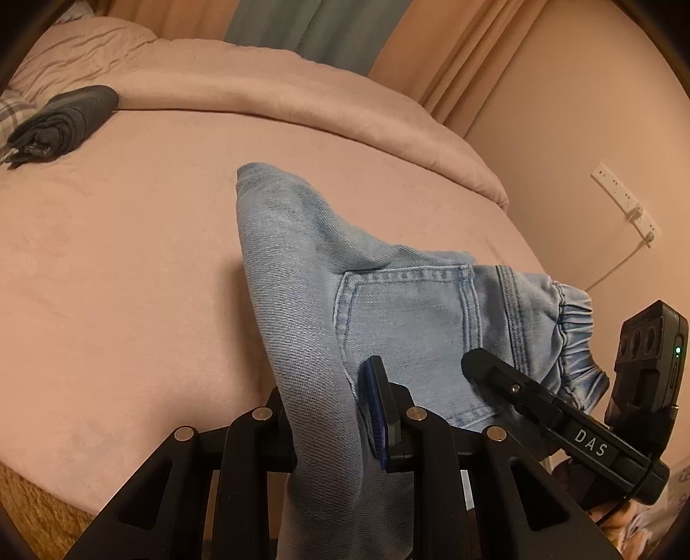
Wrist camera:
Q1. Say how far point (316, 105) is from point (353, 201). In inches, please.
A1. 10.4 in

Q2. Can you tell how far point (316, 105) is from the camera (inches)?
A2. 17.4 in

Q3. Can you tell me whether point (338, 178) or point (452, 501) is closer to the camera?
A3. Point (452, 501)

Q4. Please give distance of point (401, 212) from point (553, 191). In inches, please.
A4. 38.5 in

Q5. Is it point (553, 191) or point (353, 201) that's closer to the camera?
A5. Point (353, 201)

